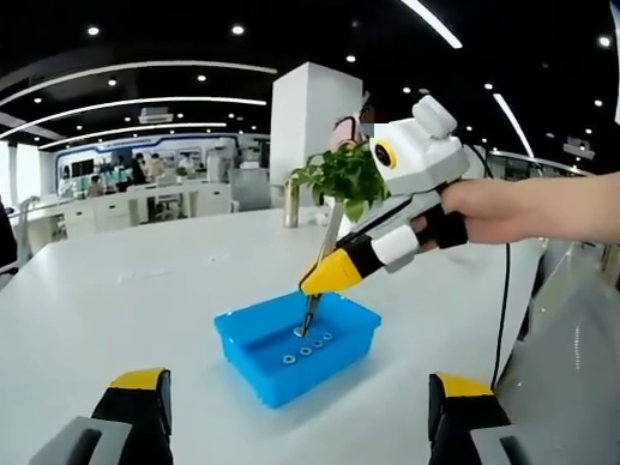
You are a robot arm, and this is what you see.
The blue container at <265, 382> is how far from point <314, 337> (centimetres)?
14.3 centimetres

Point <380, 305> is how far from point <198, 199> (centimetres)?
263.7 centimetres

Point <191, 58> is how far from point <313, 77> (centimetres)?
170.2 centimetres

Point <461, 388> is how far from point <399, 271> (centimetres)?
52.6 centimetres

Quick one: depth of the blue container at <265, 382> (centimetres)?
19.2 centimetres

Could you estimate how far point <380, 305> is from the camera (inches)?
16.7 inches

